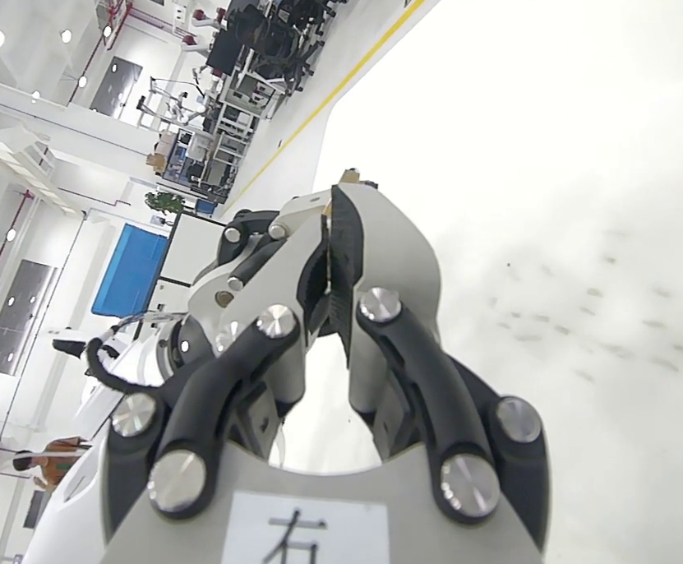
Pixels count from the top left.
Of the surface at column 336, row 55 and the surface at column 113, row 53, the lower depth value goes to the surface at column 336, row 55.
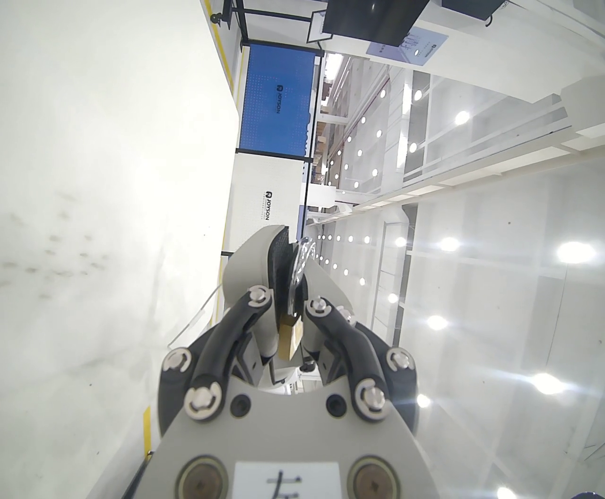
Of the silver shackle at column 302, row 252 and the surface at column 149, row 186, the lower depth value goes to the silver shackle at column 302, row 252.
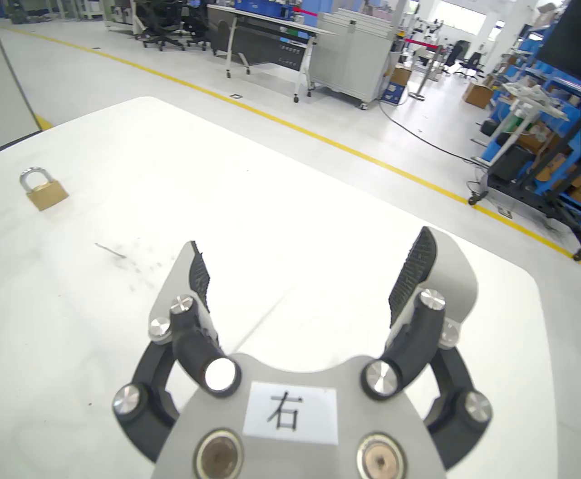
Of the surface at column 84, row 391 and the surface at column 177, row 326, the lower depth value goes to the surface at column 177, row 326.
